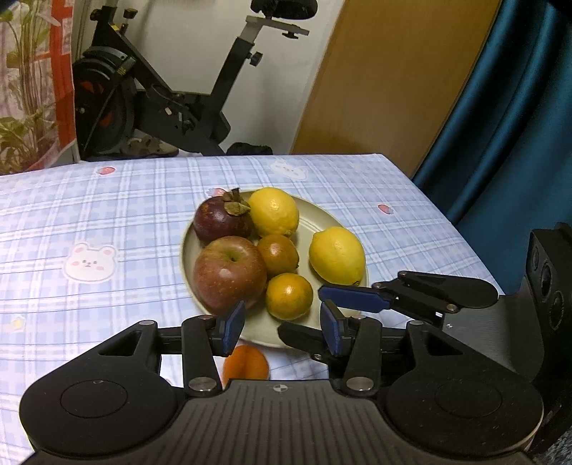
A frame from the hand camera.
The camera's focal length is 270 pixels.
**Judging by depth only, is the cream plate at pixel (322, 218) nearer to the viewer than pixel (423, 109)?**
Yes.

**Let me know the depth of pixel (307, 55).**
The depth is 0.895m.

**Give the pixel coordinates of the wooden panel.**
(386, 79)

**Check whether the camera can see a red apple.**
Yes.

